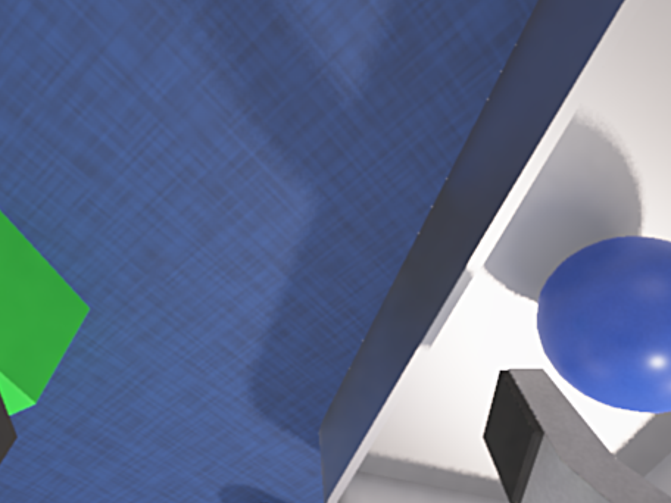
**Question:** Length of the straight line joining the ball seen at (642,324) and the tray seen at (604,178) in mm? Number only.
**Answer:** 38

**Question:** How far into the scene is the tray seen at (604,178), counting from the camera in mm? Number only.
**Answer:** 121

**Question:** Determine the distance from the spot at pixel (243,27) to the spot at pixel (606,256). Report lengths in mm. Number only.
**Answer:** 90

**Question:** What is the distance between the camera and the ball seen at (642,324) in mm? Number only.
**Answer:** 100

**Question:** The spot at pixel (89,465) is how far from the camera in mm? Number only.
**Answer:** 161

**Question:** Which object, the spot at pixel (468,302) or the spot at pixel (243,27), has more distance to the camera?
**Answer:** spot at pixel (468,302)

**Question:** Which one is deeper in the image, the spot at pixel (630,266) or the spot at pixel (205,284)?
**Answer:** spot at pixel (205,284)

